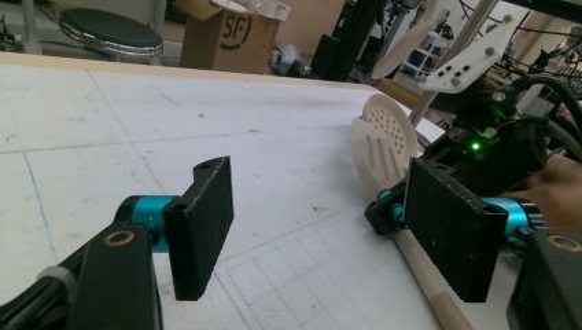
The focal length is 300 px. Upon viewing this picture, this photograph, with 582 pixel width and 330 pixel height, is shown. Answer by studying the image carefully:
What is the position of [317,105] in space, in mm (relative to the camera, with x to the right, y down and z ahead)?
(42, -94, 470)

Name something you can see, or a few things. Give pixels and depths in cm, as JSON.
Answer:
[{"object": "skimmer spoon", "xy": [387, 135], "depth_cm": 38.1}]

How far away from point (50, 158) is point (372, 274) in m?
0.231

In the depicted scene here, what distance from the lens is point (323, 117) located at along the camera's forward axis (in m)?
0.433

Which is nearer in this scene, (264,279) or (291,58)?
(264,279)

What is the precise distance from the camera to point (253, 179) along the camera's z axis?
9.95 inches

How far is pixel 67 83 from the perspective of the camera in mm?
269

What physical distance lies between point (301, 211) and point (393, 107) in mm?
233

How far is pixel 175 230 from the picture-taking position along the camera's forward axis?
0.229ft

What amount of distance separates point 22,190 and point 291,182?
0.183 m

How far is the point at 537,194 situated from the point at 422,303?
118 millimetres

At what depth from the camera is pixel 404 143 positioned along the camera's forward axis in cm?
38.8

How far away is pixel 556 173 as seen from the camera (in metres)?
0.221

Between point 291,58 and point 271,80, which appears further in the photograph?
point 291,58

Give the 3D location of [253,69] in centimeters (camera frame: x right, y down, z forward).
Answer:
(-25.2, -63.4, 197.8)

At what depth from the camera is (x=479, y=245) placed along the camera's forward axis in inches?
2.70

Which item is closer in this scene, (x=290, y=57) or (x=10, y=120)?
(x=10, y=120)

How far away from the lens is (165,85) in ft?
1.097
